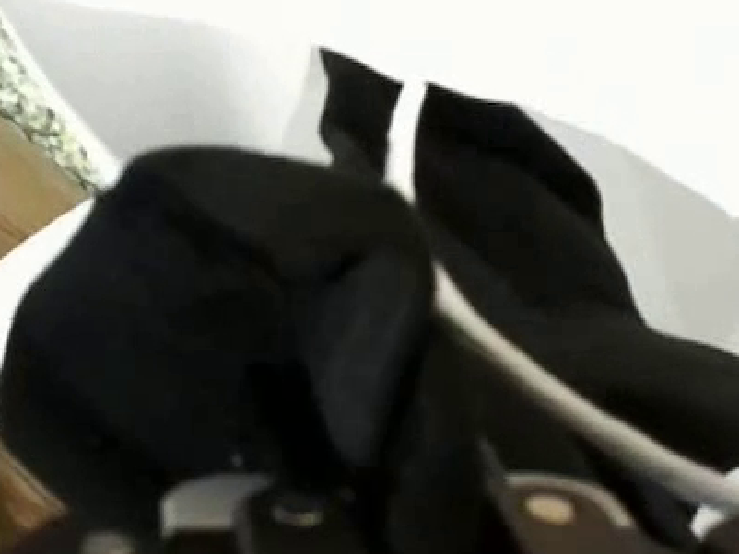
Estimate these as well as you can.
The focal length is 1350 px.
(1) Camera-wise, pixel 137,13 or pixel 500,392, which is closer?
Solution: pixel 500,392
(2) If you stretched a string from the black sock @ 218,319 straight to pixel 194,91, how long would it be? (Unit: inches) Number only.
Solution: 3.7
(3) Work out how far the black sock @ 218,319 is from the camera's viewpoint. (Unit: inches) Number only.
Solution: 5.7
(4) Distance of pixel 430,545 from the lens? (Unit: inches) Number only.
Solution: 5.2
